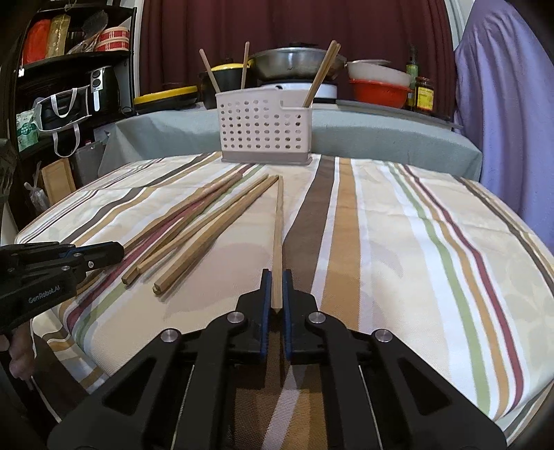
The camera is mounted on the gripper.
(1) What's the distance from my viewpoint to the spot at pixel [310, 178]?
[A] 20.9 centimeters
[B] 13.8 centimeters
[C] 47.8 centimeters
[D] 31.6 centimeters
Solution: D
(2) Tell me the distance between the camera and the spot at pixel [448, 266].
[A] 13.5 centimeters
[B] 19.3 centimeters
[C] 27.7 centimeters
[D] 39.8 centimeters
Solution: A
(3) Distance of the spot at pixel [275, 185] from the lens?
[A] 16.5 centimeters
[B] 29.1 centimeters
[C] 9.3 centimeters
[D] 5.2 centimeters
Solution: B
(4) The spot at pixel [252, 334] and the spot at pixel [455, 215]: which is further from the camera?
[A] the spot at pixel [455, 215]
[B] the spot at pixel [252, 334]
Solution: A
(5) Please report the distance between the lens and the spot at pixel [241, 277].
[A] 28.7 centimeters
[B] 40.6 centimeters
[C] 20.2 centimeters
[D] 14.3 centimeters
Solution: D
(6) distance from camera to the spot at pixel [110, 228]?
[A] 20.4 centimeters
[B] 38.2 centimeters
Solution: A
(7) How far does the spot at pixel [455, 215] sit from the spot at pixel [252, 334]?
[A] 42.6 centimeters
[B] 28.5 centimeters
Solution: B
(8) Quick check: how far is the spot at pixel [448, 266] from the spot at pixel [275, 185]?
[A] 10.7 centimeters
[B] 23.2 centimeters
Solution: B
